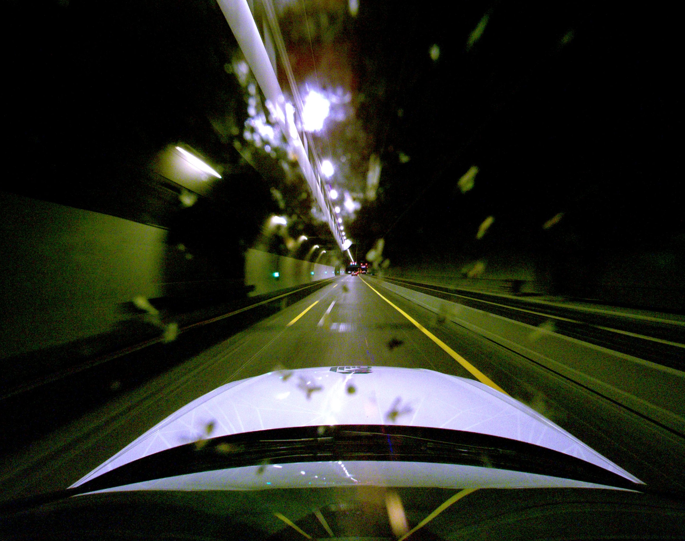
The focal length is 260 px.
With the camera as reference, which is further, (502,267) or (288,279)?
(288,279)

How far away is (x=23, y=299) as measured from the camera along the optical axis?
5050 millimetres

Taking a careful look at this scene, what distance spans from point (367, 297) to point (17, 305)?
12847 mm

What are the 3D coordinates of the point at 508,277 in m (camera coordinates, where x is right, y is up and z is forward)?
(10.59, -0.54, 16.88)

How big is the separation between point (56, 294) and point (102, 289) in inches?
42.4

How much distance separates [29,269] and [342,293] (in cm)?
1501

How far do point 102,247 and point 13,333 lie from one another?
251 cm

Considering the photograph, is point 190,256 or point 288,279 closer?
point 190,256

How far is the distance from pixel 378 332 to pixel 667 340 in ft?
19.5

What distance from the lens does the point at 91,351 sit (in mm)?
5101

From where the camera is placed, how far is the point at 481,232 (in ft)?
62.3

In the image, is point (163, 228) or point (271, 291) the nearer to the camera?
point (163, 228)

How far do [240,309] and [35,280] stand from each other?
6.29m

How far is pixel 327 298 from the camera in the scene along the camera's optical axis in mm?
14893

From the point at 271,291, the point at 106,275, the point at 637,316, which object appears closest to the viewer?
the point at 106,275

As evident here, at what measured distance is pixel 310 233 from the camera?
24036 mm

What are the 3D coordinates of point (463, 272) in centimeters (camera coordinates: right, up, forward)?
(1075, -34, 2380)

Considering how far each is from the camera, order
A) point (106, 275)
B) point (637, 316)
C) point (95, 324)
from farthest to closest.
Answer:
1. point (637, 316)
2. point (106, 275)
3. point (95, 324)

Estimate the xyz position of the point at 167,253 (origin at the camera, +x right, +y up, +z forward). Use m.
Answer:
(-7.37, 0.63, 10.48)

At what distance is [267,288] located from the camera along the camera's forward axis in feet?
62.9

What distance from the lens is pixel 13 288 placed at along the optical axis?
4.92 metres

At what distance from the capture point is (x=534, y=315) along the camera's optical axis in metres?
8.29

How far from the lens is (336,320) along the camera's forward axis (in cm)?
810
